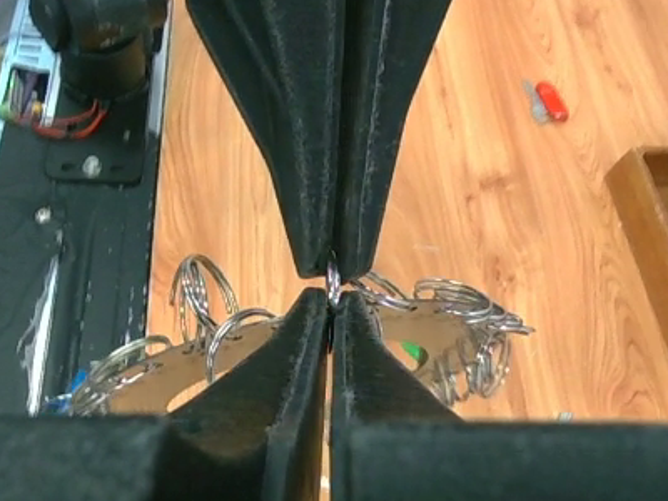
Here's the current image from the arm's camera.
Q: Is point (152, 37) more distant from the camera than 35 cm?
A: yes
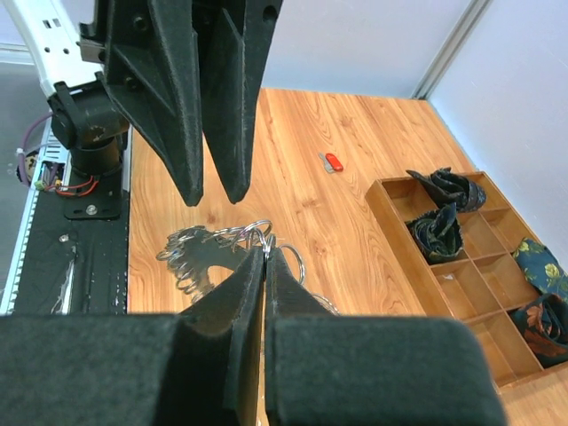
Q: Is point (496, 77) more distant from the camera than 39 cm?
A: yes
